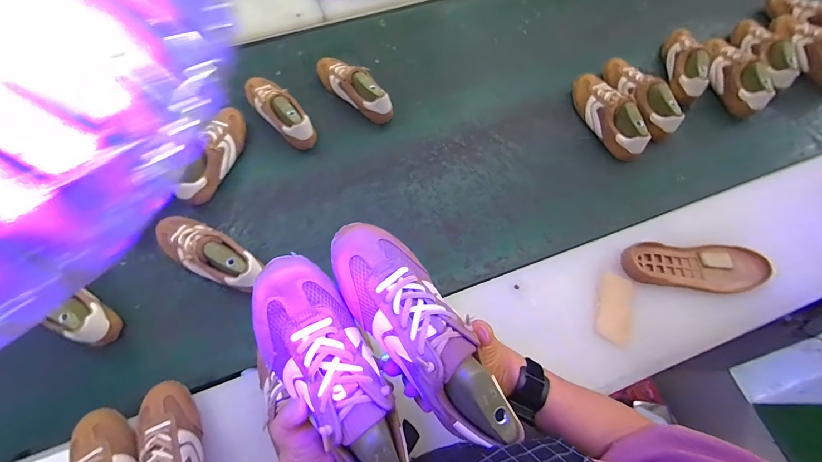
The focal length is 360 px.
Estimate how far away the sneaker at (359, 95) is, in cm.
89.5
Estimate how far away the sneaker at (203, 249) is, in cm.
69.5
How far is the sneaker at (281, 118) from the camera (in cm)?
85.6
